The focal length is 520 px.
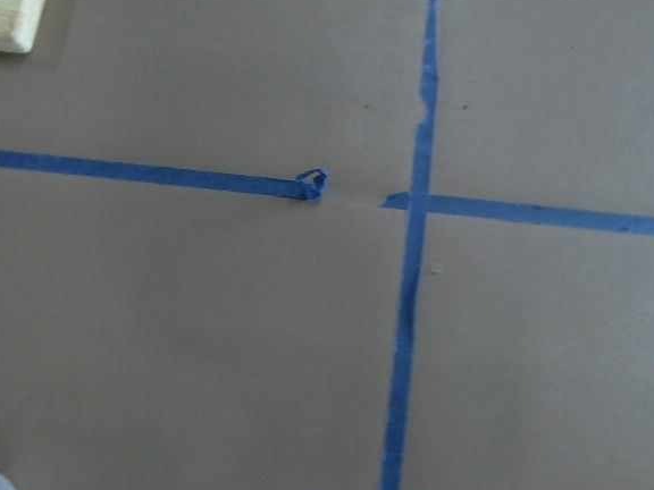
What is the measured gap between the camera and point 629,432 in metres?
0.266

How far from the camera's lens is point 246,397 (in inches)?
10.56

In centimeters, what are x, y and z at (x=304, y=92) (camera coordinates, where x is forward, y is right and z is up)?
(29.8, -1.3, 8.7)

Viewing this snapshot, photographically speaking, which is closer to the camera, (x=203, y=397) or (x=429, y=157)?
(x=203, y=397)

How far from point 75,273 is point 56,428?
79mm

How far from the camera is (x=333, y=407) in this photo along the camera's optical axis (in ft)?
0.877

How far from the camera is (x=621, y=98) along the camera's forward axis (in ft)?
0.975

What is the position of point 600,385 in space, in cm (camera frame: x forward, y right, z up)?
(27.0, 14.0, -7.2)

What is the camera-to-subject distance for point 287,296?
277 mm

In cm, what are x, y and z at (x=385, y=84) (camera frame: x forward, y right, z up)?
(29.9, 3.3, 9.1)

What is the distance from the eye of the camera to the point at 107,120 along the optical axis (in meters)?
0.294

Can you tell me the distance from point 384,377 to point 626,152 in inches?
7.18

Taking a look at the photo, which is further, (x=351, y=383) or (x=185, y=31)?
(x=185, y=31)

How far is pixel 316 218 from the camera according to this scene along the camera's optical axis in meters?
0.285

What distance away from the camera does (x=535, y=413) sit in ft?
0.876

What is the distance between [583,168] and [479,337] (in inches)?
4.35

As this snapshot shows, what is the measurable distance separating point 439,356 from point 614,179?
0.452 ft

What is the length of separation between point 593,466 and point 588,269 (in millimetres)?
100

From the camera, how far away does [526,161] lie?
0.953ft

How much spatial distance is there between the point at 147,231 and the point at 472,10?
0.739ft

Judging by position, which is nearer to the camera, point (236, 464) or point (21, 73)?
point (236, 464)
